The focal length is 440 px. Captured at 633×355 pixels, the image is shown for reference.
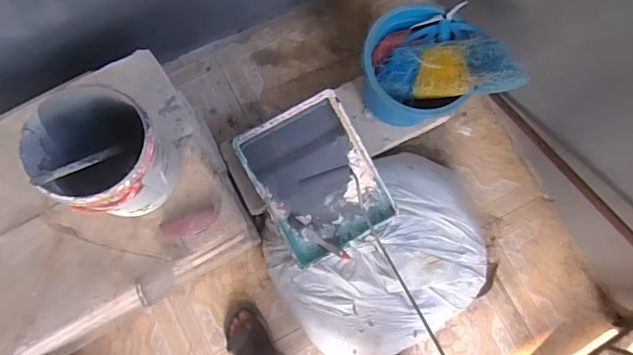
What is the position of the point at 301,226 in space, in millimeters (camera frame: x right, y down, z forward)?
(-37, 122, 1101)

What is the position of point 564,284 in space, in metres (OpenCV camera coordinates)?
(0.669, 0.288, 1.196)

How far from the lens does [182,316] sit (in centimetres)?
116.6

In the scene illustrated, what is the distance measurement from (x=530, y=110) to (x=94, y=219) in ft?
3.413

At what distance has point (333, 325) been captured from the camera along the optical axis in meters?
1.090

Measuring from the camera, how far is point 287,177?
112.2cm

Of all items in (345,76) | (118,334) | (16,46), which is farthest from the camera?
(345,76)

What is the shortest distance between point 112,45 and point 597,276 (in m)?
1.411

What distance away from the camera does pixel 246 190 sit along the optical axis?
114.8 cm

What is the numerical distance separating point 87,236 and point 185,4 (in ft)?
2.281

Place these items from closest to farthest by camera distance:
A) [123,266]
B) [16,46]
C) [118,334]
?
[123,266]
[16,46]
[118,334]

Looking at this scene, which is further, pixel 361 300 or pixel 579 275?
pixel 579 275

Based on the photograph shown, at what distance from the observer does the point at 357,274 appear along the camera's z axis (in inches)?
42.70

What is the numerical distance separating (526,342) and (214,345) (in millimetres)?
826

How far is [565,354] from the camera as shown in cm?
117.7

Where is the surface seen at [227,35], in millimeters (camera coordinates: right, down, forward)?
(-266, -424, 1326)

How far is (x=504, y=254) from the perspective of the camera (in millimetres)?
1216

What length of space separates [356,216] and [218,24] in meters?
0.695

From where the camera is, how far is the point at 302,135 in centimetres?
114.4

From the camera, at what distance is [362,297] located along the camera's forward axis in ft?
3.548

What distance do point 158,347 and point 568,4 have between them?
4.128 feet

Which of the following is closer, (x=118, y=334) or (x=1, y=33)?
(x=1, y=33)
